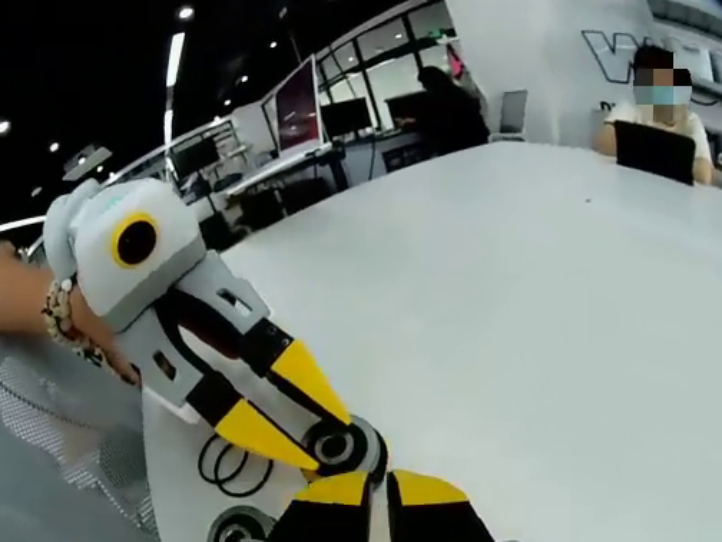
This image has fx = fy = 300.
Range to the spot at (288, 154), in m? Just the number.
0.84
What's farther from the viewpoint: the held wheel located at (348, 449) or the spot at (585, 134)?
spot at (585, 134)
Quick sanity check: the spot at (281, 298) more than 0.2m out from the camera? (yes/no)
Yes
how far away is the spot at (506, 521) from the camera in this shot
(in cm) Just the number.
8
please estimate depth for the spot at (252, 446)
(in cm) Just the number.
11
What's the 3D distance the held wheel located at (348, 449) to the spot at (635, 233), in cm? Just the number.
38
